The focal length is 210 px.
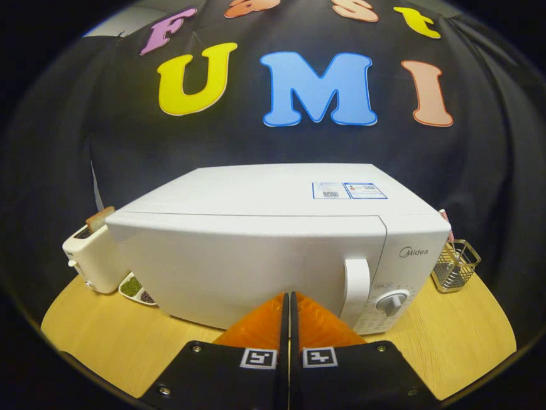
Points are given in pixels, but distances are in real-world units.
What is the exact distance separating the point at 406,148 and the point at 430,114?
17.2 cm

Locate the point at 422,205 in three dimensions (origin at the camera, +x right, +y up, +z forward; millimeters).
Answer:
(154, 1, 173)

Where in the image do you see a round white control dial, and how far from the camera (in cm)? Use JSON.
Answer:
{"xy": [393, 301], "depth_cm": 16.8}

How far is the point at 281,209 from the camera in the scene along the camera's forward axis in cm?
18.8

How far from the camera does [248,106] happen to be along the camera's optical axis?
55.2cm

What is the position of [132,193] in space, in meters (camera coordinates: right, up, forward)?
(-0.577, 0.058, 0.698)

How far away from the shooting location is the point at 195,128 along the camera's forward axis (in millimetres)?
593

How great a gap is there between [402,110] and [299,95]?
31.8 cm

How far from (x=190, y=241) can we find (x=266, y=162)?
1.567 feet

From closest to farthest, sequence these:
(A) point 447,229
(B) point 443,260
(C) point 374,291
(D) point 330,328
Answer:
(D) point 330,328
(A) point 447,229
(C) point 374,291
(B) point 443,260

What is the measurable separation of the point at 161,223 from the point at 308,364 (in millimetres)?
175

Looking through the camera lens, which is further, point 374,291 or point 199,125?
point 199,125

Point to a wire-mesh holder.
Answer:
(455, 265)

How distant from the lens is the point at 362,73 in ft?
1.48

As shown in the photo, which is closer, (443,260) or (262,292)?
(262,292)

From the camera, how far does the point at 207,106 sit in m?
0.56

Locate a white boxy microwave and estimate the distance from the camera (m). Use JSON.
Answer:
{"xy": [261, 256], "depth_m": 0.165}

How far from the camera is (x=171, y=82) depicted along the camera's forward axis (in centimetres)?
53.6

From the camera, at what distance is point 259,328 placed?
0.09 meters

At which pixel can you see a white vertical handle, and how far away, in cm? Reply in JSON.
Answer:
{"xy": [356, 291], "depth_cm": 13.9}

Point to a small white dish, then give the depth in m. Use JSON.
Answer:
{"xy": [134, 288], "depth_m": 0.362}

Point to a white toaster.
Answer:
[89,256]

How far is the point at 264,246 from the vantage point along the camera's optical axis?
0.523 ft
